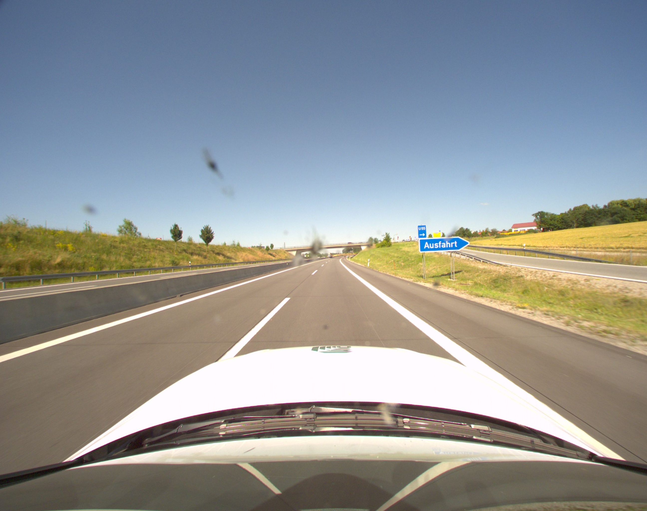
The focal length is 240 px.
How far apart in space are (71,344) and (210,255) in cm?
5421

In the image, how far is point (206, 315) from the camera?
20.9ft

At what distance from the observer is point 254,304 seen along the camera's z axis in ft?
25.3

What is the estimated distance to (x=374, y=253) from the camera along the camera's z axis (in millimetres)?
71947

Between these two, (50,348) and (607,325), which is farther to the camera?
(607,325)

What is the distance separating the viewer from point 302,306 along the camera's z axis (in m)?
7.49

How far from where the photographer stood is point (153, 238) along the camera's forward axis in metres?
43.3

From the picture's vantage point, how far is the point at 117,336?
477 centimetres

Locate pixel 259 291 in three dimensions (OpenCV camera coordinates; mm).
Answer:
(-3031, 1631, 10670)

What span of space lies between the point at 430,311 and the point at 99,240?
135 feet

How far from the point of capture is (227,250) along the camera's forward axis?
6676 cm

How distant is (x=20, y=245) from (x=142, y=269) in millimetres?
9459

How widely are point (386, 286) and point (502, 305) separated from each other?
5192 mm

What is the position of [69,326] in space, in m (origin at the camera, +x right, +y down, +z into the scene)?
(-5.97, 1.64, 5.59)

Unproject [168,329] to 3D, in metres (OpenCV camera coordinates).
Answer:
(-3.42, 1.59, 5.20)

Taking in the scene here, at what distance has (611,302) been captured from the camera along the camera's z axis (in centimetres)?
731

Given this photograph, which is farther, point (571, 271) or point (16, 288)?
point (16, 288)

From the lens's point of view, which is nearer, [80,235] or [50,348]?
[50,348]

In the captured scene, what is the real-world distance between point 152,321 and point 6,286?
21754mm

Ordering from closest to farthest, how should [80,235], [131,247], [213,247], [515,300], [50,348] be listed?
[50,348], [515,300], [80,235], [131,247], [213,247]

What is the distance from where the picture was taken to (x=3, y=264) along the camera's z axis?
18.6 m

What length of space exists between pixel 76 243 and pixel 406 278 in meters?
36.4

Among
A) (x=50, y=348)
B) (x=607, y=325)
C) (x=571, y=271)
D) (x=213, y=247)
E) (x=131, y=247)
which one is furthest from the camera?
(x=213, y=247)
